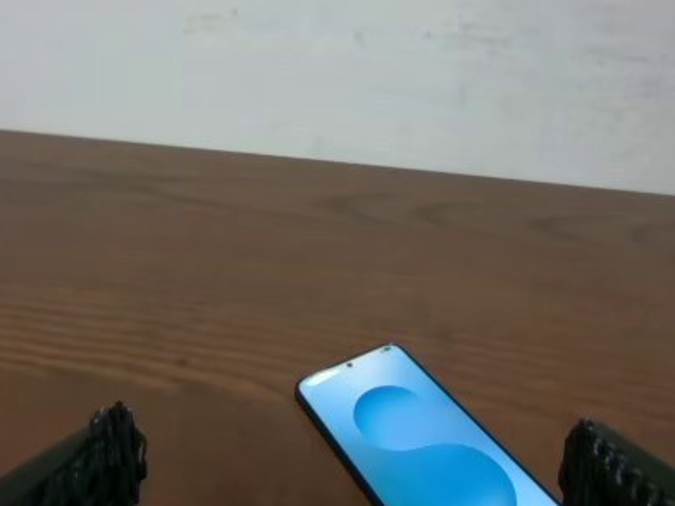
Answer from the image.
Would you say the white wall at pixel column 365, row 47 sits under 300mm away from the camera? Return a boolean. False
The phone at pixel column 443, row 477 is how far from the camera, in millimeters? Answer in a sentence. The estimated depth of the phone at pixel column 443, row 477 from the camera is 272mm.
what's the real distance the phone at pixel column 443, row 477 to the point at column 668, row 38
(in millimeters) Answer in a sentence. A string stretched from the phone at pixel column 443, row 477 to the point at column 668, row 38 would measure 484mm.
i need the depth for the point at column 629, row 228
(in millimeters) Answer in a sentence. Looking through the camera, the point at column 629, row 228 is about 530mm away.
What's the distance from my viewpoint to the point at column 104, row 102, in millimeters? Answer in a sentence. The point at column 104, row 102 sits 601mm from the camera.
